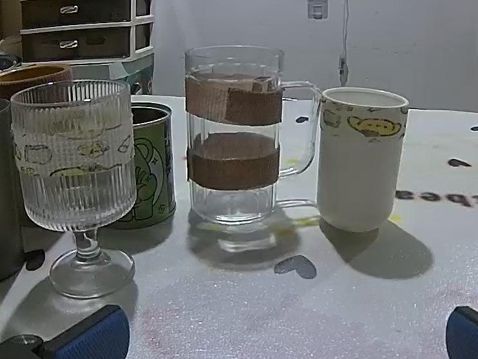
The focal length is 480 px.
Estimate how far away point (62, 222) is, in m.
0.251
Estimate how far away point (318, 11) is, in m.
1.252
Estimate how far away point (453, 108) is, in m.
1.329
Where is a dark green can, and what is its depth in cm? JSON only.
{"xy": [154, 156], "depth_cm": 34.7}
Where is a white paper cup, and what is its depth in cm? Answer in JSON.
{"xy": [361, 121], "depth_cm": 31.8}
